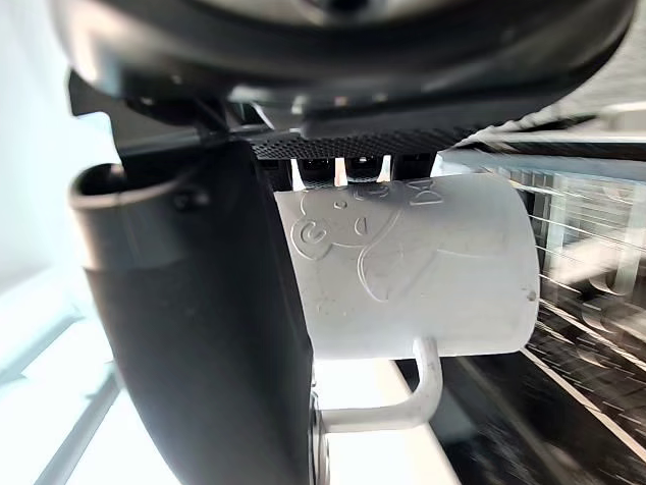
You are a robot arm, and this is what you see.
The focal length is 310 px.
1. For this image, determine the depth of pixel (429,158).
Looks like 0.108 m.
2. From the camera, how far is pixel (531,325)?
About 0.098 m.
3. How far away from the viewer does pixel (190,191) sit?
Approximately 0.047 m.
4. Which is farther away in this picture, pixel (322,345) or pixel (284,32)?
pixel (322,345)
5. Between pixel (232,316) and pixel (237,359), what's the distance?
approx 0.008 m
